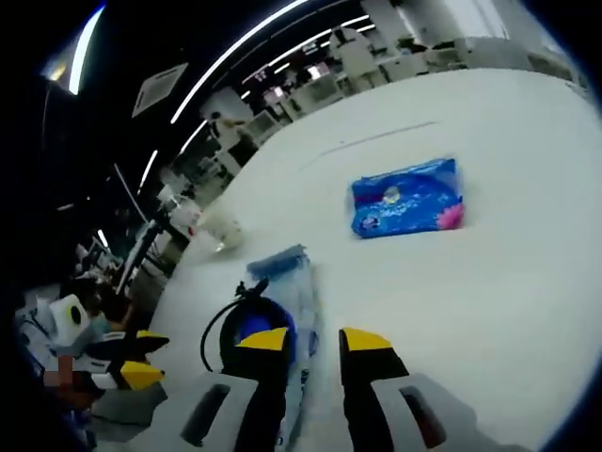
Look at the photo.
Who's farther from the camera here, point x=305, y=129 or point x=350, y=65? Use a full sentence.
Of point x=305, y=129 and point x=350, y=65, the more distant from the viewpoint is point x=350, y=65.

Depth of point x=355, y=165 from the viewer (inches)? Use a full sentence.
From where the picture was taken, point x=355, y=165 is about 13in away.

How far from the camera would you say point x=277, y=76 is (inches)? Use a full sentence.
Relative to the camera, point x=277, y=76 sits at a depth of 97in.

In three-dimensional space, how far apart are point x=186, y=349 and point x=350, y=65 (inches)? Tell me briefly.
Straight-line distance, point x=186, y=349 to point x=350, y=65: 109in.

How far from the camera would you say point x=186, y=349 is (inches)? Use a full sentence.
The depth at point x=186, y=349 is 10in.

